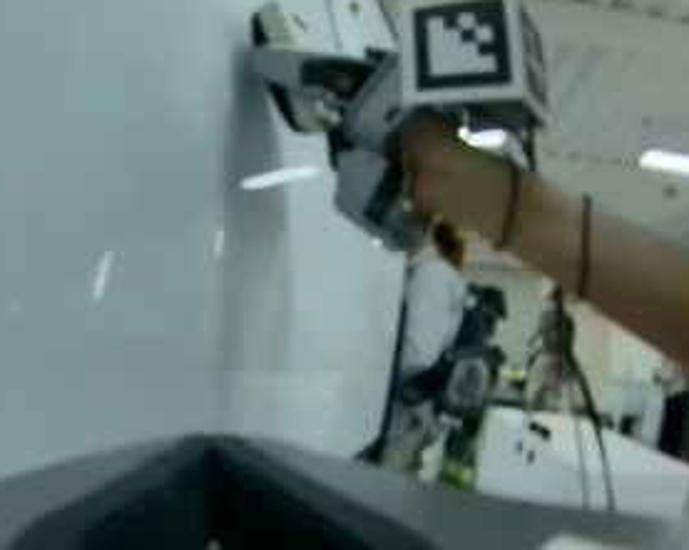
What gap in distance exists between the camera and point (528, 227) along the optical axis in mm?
245

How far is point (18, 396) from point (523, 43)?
12.55 inches

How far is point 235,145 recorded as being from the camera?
277mm

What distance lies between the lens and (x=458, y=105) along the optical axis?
0.207 metres

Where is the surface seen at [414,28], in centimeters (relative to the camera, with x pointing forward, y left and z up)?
(19.4, -4.6, 13.4)

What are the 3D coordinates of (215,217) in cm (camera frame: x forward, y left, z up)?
(26.0, 9.2, 4.2)

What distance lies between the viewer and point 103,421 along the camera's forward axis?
180 millimetres

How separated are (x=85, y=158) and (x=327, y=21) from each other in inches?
16.34

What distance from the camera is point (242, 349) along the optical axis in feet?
1.014

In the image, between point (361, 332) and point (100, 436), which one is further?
point (361, 332)

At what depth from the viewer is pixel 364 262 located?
0.604 m

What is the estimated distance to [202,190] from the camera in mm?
245

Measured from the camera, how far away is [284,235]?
1.186 feet

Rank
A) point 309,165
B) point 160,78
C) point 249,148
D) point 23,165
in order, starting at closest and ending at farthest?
1. point 23,165
2. point 160,78
3. point 249,148
4. point 309,165

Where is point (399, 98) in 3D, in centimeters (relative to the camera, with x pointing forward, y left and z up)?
(21.3, -3.6, 10.0)

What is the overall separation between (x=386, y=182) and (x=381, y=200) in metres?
0.012

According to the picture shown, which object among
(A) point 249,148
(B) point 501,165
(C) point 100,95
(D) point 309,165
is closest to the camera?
(C) point 100,95

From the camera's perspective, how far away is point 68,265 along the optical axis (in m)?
0.153

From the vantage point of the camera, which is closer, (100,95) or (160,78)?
(100,95)

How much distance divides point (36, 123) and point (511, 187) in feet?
0.892

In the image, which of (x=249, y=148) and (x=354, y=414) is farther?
(x=354, y=414)

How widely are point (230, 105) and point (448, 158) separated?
0.165 meters
